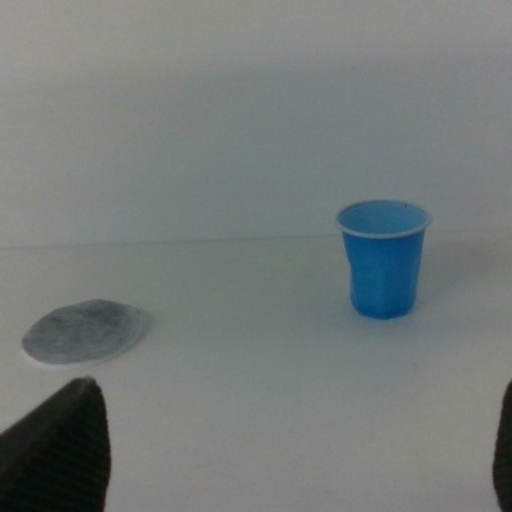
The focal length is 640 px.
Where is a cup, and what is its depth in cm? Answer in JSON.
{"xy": [377, 242], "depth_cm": 45.6}
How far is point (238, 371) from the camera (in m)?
0.452
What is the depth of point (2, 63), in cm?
60.3
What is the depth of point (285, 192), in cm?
64.1
